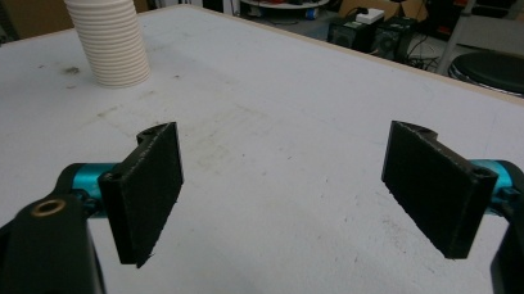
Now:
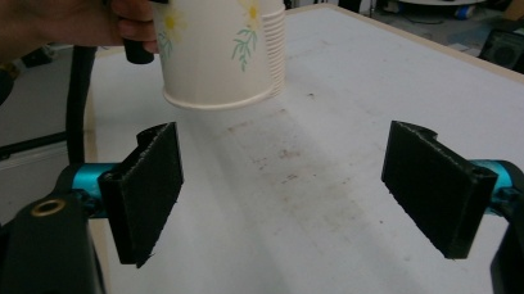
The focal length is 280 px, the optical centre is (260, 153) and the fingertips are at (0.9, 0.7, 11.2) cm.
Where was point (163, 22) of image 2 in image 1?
out of view
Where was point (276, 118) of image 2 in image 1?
[146, 100]
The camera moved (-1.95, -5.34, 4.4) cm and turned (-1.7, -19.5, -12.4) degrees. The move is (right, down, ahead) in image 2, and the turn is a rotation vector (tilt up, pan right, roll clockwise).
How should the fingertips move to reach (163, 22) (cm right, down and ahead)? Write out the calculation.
Same point in image 1: out of view, so can't triangulate
Depth by eye ~ 14.3 cm
Right of the camera = (x - centre x) * depth / focal length = (163 - 260) * 14.3 / 280 = -5.0 cm
Down from the camera = (y - centre y) * depth / focal length = (22 - 153) * 14.3 / 280 = -6.7 cm
Offset = (right, down, depth) - fingertips = (-5.0, -6.7, 14.3) - (0.9, 0.7, 11.2) = (-5.9, -7.4, 3.1) cm
Between the fingers? no
